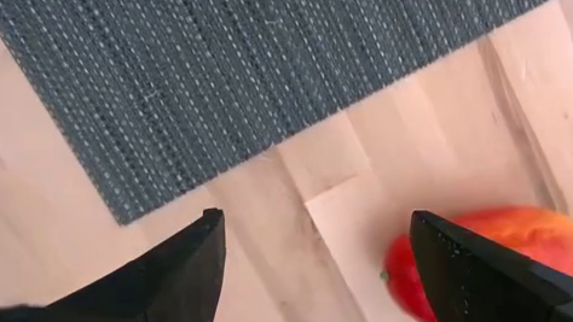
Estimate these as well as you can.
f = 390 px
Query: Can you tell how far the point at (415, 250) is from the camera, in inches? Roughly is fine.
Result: 4 in
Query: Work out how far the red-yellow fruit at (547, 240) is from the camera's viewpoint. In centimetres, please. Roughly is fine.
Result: 20 cm
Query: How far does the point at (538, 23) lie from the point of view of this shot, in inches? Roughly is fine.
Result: 9 in
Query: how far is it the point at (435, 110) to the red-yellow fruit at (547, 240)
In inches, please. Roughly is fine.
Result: 4 in
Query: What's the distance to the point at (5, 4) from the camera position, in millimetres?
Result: 205 mm
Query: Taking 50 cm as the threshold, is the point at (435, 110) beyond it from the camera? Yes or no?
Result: no
